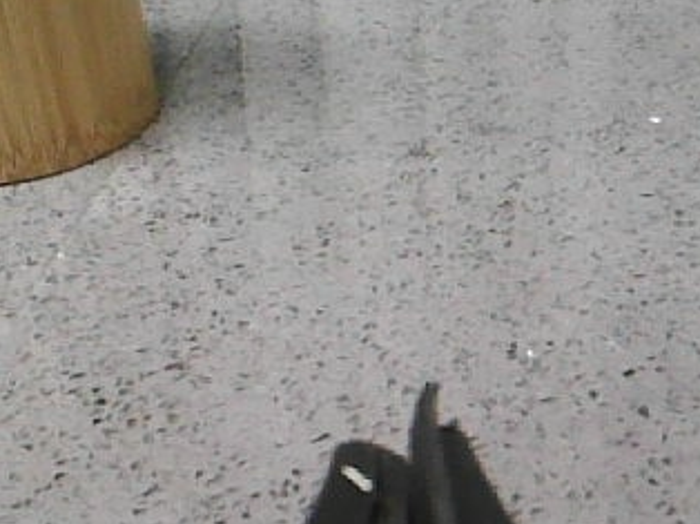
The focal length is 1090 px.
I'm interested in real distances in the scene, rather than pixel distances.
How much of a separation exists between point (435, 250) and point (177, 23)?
176 mm

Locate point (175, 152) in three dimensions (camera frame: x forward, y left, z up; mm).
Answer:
(310, 49, 31)

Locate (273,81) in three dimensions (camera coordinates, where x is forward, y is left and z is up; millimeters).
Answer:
(345, 24, 57)

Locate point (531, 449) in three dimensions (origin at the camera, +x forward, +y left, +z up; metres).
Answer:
(0.203, -0.033, -0.034)

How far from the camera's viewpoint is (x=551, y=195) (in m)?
0.275

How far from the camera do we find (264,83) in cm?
34.4

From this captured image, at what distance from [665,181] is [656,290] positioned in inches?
1.88

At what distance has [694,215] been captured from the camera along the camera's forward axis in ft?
0.861

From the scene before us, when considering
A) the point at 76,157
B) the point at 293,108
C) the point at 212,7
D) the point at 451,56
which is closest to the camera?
the point at 76,157

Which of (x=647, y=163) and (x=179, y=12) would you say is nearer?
(x=647, y=163)

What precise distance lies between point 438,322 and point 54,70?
0.416ft

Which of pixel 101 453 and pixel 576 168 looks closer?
pixel 101 453

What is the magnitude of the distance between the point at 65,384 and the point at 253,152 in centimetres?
10.0

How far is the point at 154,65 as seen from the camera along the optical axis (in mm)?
362

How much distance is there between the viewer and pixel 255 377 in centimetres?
22.6

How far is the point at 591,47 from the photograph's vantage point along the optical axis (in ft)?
1.140

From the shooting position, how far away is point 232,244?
0.269 meters

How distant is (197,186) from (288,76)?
0.069m

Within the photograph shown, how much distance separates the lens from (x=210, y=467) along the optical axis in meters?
0.206

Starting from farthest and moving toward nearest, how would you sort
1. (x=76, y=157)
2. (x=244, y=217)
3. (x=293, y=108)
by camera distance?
(x=293, y=108)
(x=76, y=157)
(x=244, y=217)

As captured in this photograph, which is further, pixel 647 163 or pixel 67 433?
pixel 647 163

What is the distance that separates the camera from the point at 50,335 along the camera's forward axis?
0.802ft
